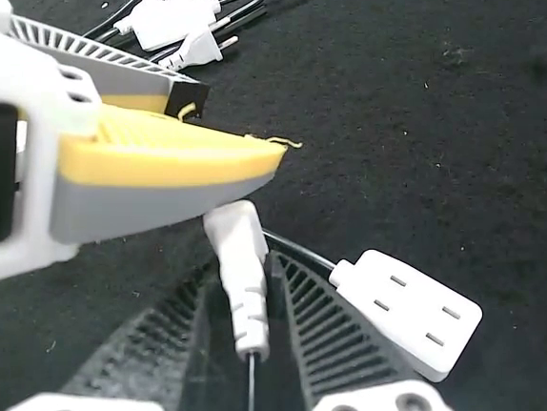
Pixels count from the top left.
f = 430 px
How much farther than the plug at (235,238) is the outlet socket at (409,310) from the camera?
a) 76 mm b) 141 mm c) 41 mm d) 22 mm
c) 41 mm
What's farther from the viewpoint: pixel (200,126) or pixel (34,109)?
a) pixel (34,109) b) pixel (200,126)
b) pixel (200,126)
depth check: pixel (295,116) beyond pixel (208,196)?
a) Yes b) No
a) Yes
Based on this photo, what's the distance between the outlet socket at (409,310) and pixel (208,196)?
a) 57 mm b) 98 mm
b) 98 mm
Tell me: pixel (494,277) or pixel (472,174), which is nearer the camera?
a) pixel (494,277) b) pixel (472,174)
a) pixel (494,277)
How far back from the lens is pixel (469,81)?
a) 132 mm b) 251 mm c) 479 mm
b) 251 mm
